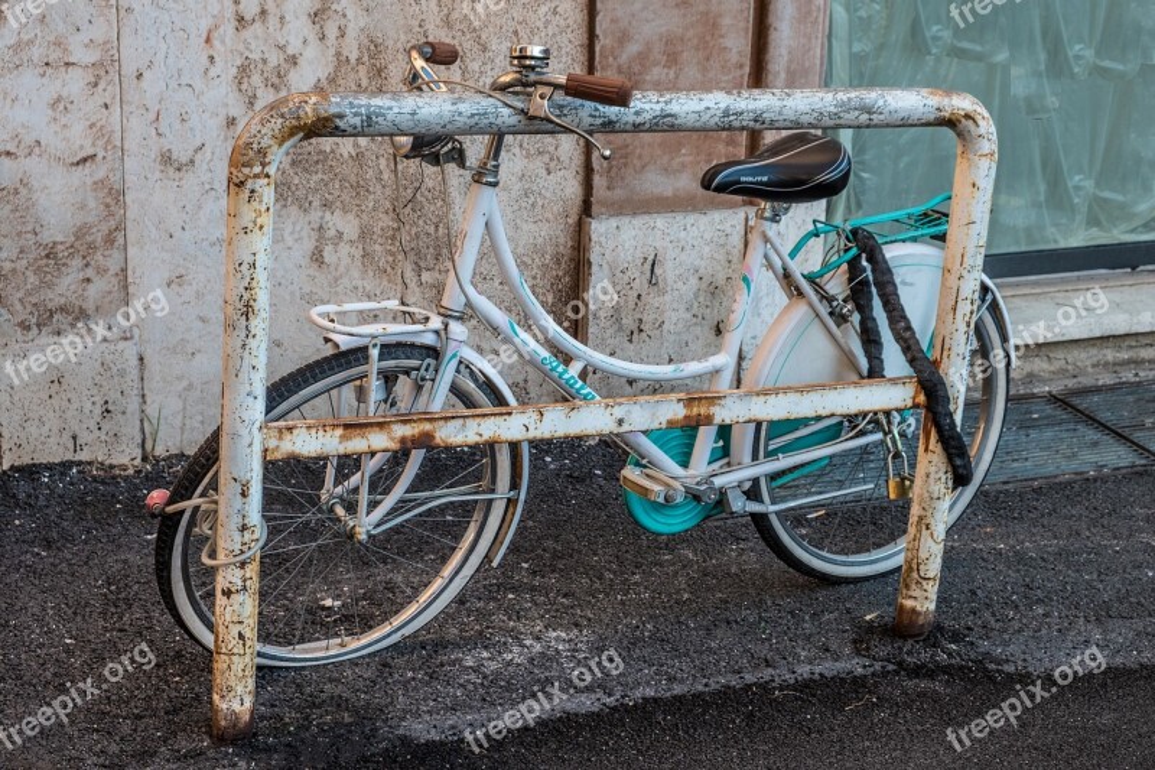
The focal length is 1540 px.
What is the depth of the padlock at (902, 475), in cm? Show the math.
Edges: (899, 445), (899, 500)
True span ≈ 14.4 cm
Span in the image = 500 - 445 = 55 px
Distance from the camera = focal length × true span / span in the image = 1540 × 14.4 / 55 = 403.2 cm
